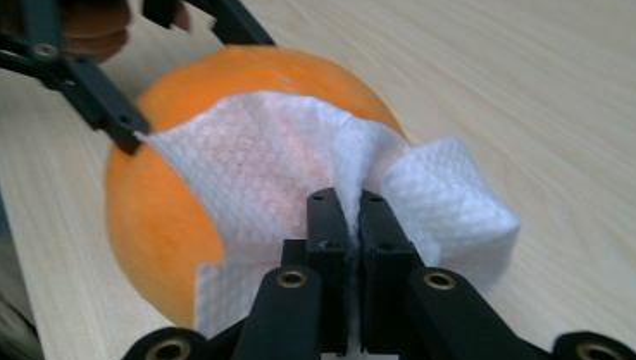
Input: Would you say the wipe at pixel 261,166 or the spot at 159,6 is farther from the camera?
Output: the spot at 159,6
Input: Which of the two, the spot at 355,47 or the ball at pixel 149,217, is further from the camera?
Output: the spot at 355,47
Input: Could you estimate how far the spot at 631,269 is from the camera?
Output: 17.8cm
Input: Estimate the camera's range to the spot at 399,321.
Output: 7.5cm
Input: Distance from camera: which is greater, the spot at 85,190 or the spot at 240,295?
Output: the spot at 85,190
